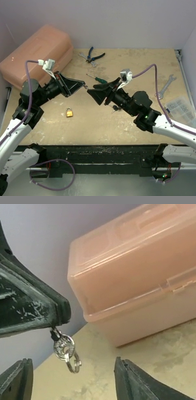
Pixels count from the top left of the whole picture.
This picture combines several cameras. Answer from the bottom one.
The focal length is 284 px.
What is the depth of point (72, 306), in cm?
78.0
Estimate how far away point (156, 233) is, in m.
0.49
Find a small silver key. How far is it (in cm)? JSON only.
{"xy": [62, 345], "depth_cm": 16.7}
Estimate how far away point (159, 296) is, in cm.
53.0
